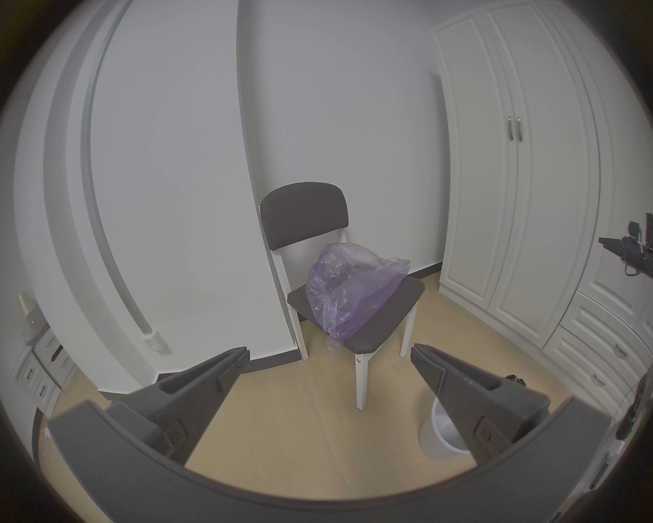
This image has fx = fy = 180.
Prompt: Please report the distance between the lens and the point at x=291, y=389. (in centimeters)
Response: Approximately 68.5 centimeters.

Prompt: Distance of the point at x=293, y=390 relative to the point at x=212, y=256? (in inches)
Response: It's about 26.1 inches.

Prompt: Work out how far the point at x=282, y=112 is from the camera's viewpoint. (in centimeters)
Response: It's 65.1 centimeters away.

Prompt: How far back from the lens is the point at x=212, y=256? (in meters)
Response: Somewhere near 0.548 meters.

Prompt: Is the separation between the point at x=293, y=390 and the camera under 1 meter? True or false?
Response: True

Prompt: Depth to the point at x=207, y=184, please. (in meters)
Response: 0.465 meters, roughly.

